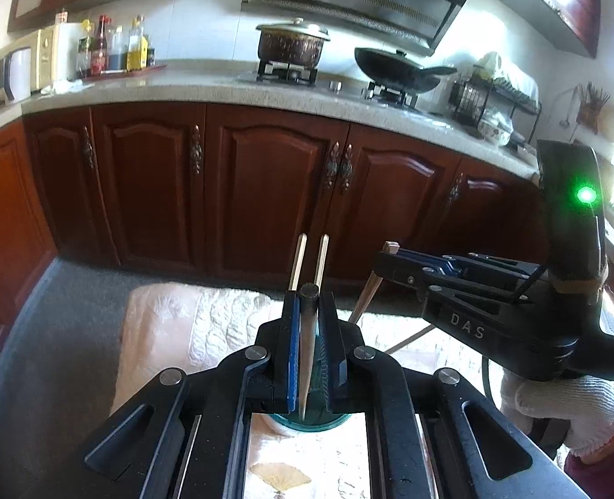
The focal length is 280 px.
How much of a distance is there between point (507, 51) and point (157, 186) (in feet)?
5.893

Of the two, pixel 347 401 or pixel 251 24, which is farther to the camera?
pixel 251 24

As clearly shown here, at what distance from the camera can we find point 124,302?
36.61 inches

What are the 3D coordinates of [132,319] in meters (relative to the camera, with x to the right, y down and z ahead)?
(-0.276, 0.114, 0.364)

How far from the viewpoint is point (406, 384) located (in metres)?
0.068

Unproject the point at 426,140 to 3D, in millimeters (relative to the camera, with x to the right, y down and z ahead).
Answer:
(356, -320, 715)

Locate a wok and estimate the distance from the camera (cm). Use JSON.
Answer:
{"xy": [400, 71], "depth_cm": 71.9}

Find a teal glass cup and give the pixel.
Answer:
(311,423)

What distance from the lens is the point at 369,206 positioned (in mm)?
871

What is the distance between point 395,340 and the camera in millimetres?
401

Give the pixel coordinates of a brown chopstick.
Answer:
(366, 296)

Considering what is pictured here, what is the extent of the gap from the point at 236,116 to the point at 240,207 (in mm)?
290

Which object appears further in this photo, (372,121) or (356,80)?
(356,80)

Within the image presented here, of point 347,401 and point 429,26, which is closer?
point 347,401

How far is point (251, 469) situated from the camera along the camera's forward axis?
0.827 feet

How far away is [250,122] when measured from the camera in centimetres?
67.3

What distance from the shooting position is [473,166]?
2.580ft

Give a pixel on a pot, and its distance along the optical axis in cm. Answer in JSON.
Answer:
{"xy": [293, 44], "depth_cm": 66.8}

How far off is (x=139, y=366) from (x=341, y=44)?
4.302ft

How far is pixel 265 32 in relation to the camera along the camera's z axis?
66.4 centimetres

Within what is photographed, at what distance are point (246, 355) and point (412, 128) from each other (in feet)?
2.566

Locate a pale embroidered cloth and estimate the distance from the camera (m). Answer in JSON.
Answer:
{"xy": [203, 323], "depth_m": 0.363}
